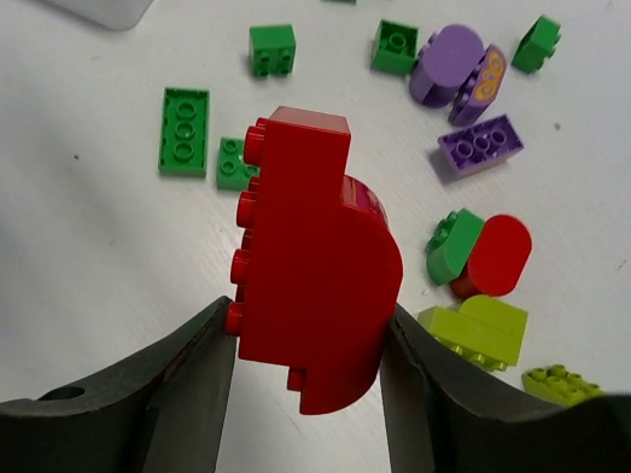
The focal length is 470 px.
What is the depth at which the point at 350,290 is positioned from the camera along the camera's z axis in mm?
119

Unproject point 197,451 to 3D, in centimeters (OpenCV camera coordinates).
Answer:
(-2.6, 4.7, 10.2)

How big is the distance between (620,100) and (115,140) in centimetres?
43.1

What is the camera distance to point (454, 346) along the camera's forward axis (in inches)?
11.92

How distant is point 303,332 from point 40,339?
244mm

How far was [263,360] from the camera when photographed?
127 mm

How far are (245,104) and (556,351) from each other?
0.980ft

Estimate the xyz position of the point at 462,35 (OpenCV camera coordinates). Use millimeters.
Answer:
(117, -159, 376)

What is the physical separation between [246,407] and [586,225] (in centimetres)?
30.2

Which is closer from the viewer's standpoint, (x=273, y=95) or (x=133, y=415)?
(x=133, y=415)

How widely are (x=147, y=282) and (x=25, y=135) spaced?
0.446ft

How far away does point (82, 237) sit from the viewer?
317mm

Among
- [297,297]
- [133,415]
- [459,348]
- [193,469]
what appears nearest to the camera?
[133,415]

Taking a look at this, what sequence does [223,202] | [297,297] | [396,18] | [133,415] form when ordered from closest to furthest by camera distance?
[133,415] < [297,297] < [223,202] < [396,18]

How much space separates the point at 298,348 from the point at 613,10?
507 millimetres

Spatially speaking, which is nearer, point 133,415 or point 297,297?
point 133,415

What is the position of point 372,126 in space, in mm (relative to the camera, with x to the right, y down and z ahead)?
(45, -87, 376)

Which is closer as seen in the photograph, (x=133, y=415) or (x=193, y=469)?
(x=133, y=415)

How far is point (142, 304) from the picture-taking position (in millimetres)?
309

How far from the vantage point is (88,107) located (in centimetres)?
34.6

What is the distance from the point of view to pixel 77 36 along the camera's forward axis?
14.25 inches

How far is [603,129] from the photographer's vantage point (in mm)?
410

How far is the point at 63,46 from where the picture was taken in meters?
0.358
